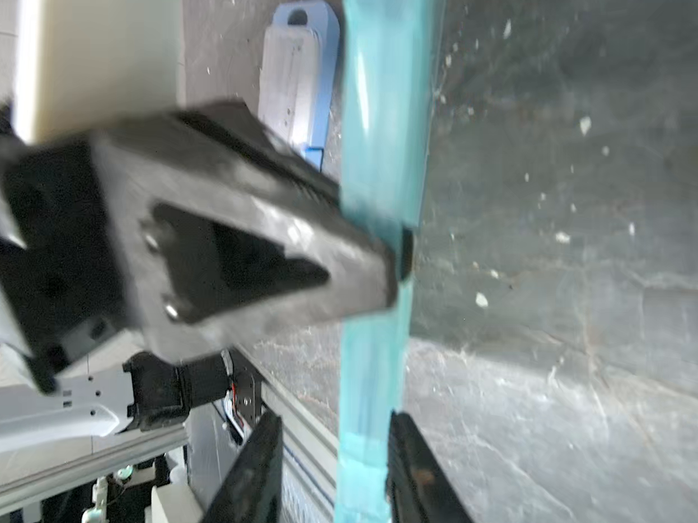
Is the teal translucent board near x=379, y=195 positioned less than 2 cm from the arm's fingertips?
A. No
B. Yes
A
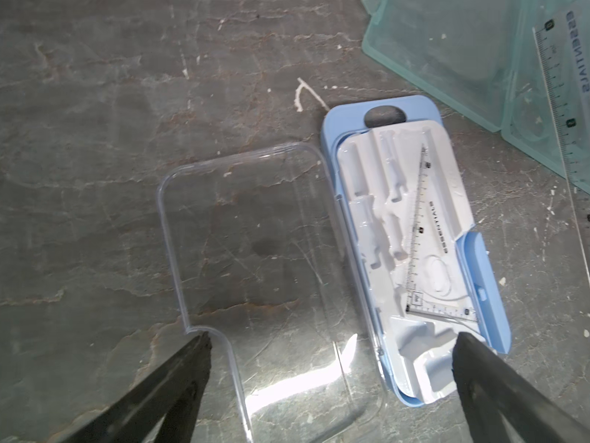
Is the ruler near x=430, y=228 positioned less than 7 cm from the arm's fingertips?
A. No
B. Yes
A
